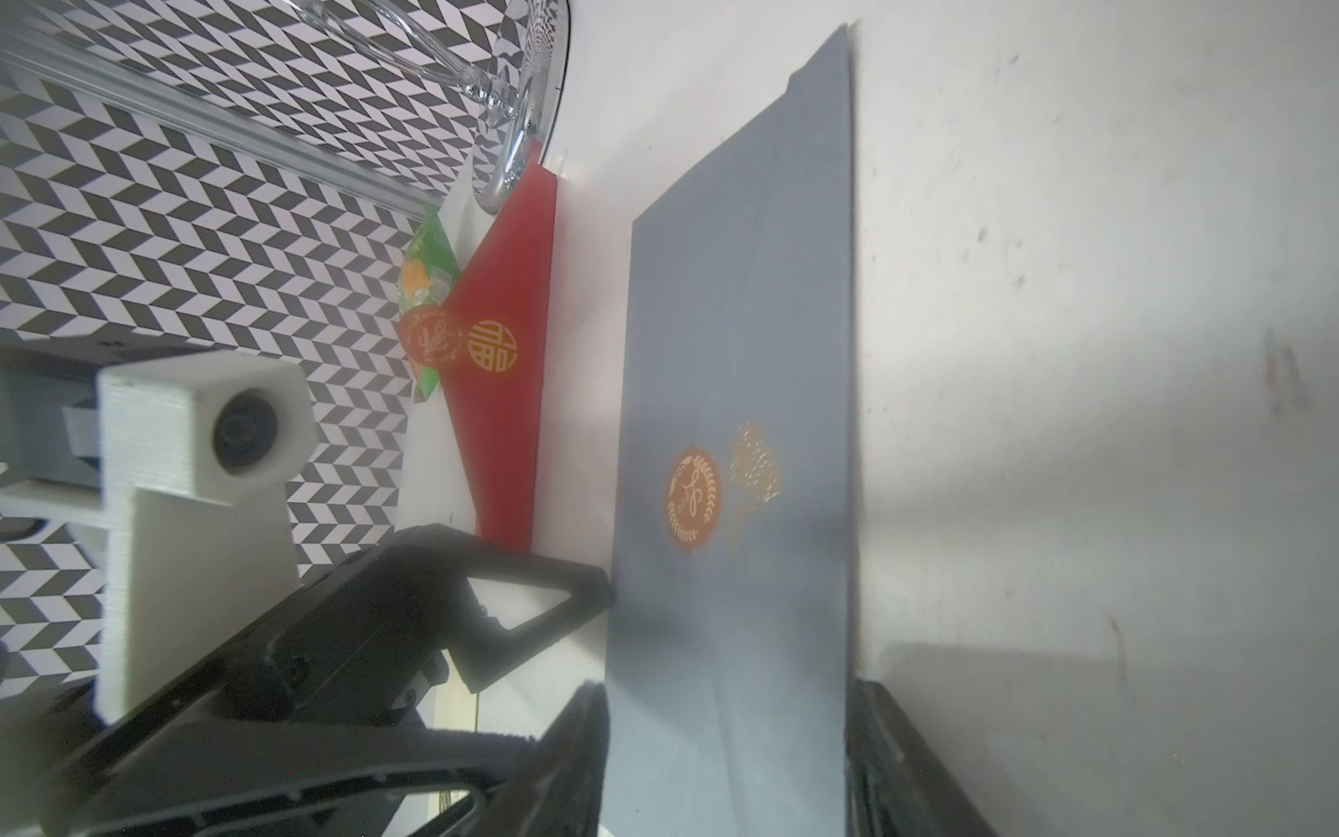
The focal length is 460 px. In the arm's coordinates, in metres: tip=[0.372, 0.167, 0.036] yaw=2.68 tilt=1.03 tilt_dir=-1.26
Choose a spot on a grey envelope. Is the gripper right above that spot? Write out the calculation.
Grey envelope: pixel (727, 620)
Spot straight below the gripper: (785, 680)
Error right in the image ≈ -0.021 m
Error up in the image ≈ 0.010 m
Image right, in the arm's axes = (cos(yaw), sin(yaw)) = (cos(2.68), sin(2.68)) = (-0.895, 0.445)
Image up, in the arm's axes = (-sin(yaw), cos(yaw)) = (-0.445, -0.895)
Move = error right × image right + error up × image up = -0.021 × (-0.895, 0.445) + 0.010 × (-0.445, -0.895) = (0.014, -0.018) m
Target = tip + move = (0.372, 0.167) + (0.014, -0.018) = (0.386, 0.149) m
Distance to move = √(0.014² + (-0.018)²) = 0.023 m
Lined up (within 0.02 m)? 0.023 ≥ 0.02, so no
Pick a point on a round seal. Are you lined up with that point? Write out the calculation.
Round seal: pixel (694, 478)
Spot straight below the gripper: (785, 680)
Error right in the image ≈ -0.034 m
Error up in the image ≈ 0.048 m
Image right, in the arm's axes = (cos(yaw), sin(yaw)) = (cos(2.68), sin(2.68)) = (-0.895, 0.445)
Image up, in the arm's axes = (-sin(yaw), cos(yaw)) = (-0.445, -0.895)
Move = error right × image right + error up × image up = -0.034 × (-0.895, 0.445) + 0.048 × (-0.445, -0.895) = (0.009, -0.058) m
Target = tip + move = (0.372, 0.167) + (0.009, -0.058) = (0.381, 0.109) m
Distance to move = √(0.009² + (-0.058)²) = 0.059 m
Lined up (within 0.02 m)? 0.059 ≥ 0.02, so no
